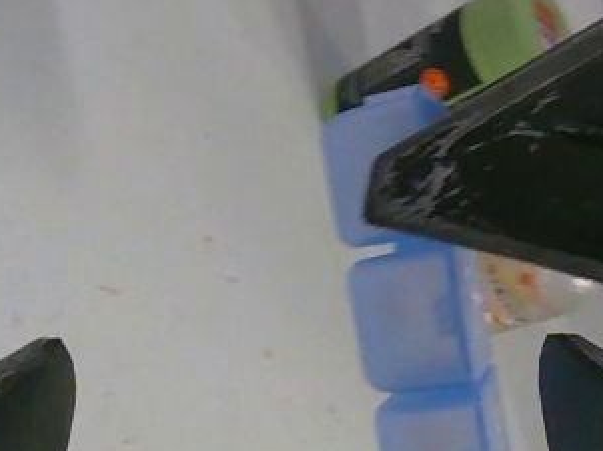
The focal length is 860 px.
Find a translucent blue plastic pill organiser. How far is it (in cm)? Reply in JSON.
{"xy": [416, 292], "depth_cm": 16.0}
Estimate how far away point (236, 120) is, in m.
0.358
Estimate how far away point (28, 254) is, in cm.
27.2
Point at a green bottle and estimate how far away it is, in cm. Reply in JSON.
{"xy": [504, 26], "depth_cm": 33.8}
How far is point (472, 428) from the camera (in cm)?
16.1
